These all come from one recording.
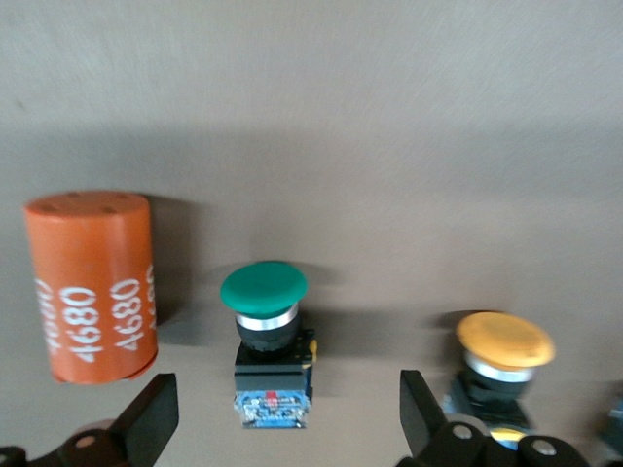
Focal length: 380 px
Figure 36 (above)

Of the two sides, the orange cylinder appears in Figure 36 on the left.
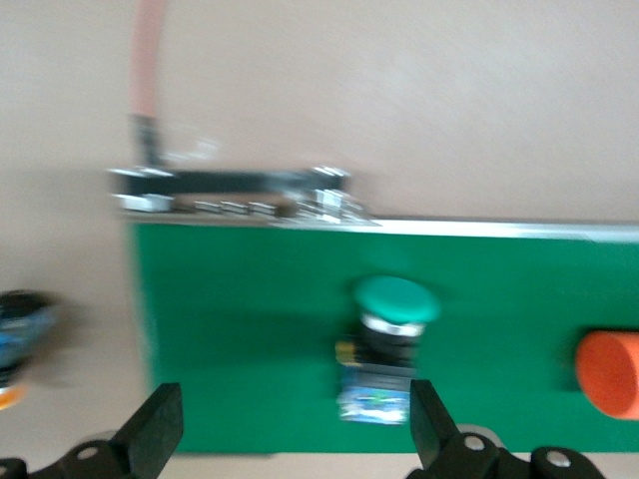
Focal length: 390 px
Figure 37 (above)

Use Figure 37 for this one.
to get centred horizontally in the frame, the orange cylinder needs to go left.
